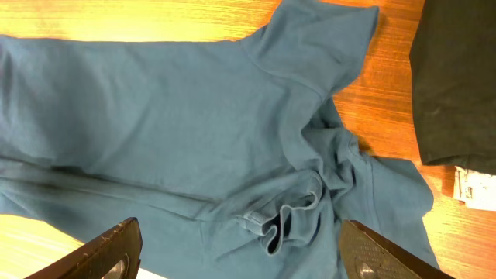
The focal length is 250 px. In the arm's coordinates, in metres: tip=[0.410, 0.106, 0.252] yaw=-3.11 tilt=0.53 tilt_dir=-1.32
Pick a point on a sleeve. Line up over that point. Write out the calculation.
Sleeve: at (308, 46)
Spot straight below the gripper: (269, 181)
Error right in the picture: about 0.055 m
Error up in the picture: about 0.190 m
Picture right, in the arm's axes = (cos(yaw), sin(yaw)) = (cos(-3.11), sin(-3.11)) = (-1.000, -0.032)
Picture up, in the arm's axes = (-sin(yaw), cos(yaw)) = (0.032, -1.000)
Move = error right * picture right + error up * picture up = 0.055 * (-1.000, -0.032) + 0.190 * (0.032, -1.000) = (-0.049, -0.192) m
Target = tip + move = (0.410, 0.106) + (-0.049, -0.192) = (0.361, -0.086) m
Distance to move = sqrt((-0.049)^2 + (-0.192)^2) = 0.198 m
Lined up before moving (within 0.02 m)? 0.198 >= 0.02, so no
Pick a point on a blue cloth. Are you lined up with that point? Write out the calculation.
Blue cloth: at (183, 135)
Spot straight below the gripper: (269, 181)
Error right in the picture: about -0.131 m
Error up in the picture: about 0.065 m
Picture right, in the arm's axes = (cos(yaw), sin(yaw)) = (cos(-3.11), sin(-3.11)) = (-1.000, -0.032)
Picture up, in the arm's axes = (-sin(yaw), cos(yaw)) = (0.032, -1.000)
Move = error right * picture right + error up * picture up = -0.131 * (-1.000, -0.032) + 0.065 * (0.032, -1.000) = (0.133, -0.061) m
Target = tip + move = (0.410, 0.106) + (0.133, -0.061) = (0.543, 0.045) m
Distance to move = sqrt(0.133^2 + (-0.061)^2) = 0.146 m
Lined up (within 0.02 m)? 0.146 >= 0.02, so no
